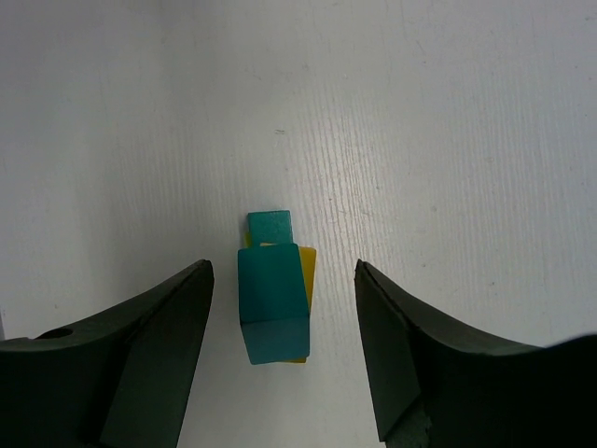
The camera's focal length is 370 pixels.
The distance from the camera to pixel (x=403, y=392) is 8.4 cm.
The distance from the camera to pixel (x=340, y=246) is 25.5 cm.
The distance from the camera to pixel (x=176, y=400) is 10.8 cm.
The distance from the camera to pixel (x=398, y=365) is 8.8 cm.
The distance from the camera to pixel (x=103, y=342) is 6.9 cm.
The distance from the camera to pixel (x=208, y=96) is 24.6 cm.
